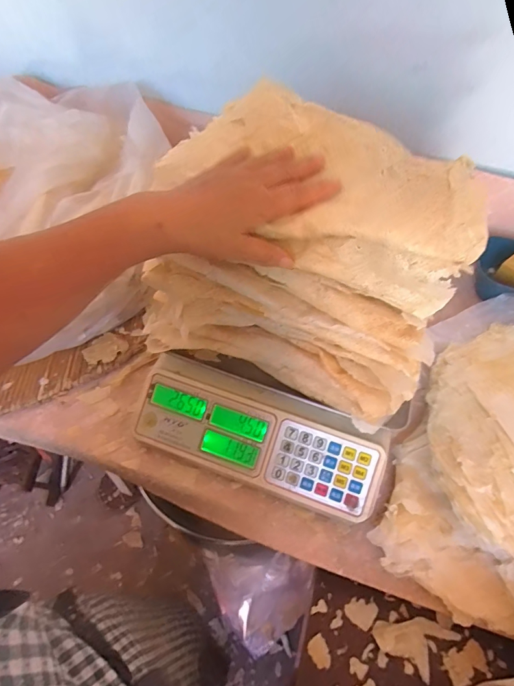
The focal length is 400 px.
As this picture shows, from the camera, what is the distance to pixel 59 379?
57.5 cm

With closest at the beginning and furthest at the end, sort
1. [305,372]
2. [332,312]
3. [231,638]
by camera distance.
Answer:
[332,312]
[305,372]
[231,638]

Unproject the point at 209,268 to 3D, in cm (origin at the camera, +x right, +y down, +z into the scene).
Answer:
(-4.7, -7.4, 39.6)

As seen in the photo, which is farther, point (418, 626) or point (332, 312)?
point (418, 626)

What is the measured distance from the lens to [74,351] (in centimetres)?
60.4

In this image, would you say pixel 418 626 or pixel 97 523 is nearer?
pixel 418 626

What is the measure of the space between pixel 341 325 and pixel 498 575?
0.335 m

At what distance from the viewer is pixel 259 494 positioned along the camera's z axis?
50.5 cm

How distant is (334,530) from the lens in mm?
484

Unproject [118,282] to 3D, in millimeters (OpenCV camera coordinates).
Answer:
(-197, -86, 567)

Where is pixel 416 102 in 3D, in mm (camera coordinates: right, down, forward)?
(276, -414, 688)

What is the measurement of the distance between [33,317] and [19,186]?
432mm

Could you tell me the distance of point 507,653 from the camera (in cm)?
44.9

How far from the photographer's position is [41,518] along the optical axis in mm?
1186

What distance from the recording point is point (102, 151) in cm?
68.8

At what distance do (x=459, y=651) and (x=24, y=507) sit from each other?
3.945 feet

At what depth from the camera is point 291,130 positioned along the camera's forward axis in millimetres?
393

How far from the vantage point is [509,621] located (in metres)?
0.428

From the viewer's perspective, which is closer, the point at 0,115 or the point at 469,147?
the point at 0,115

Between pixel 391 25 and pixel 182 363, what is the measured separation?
60.9 cm

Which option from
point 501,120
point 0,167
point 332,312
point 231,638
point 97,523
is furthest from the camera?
point 97,523

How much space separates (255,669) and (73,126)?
1.264m

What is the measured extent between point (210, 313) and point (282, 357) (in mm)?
94
